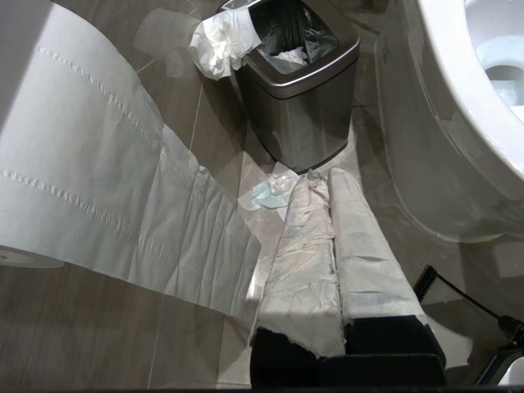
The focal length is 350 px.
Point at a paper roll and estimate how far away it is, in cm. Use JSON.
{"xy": [78, 186], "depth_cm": 14.7}
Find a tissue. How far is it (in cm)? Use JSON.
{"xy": [226, 39], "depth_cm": 57.2}
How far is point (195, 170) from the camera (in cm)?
26.4
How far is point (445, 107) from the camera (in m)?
0.39
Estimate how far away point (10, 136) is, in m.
0.12
